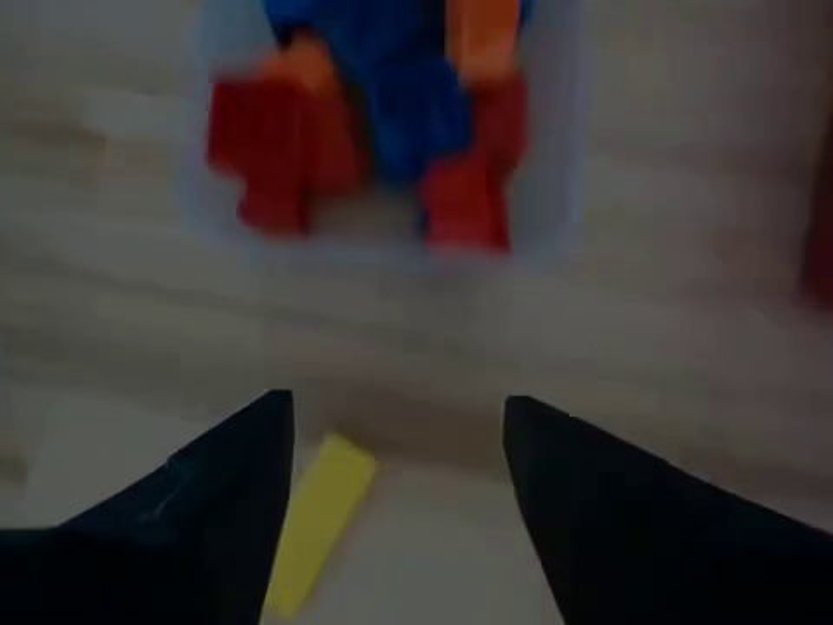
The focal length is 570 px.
The red block seen at (460, 184): move left or right to align with the gripper? -> left
Is the yellow block seen at (337, 478) to the right of the parallel jaws? -> Nope.
Hey, how would you shift the blue block seen at (419, 103) so it ends up where the red block seen at (460, 184) is? Use the camera's left/right, up/down and forward/back. Measure in cm. -> right: 1.2, down: 3.2, back: 1.3
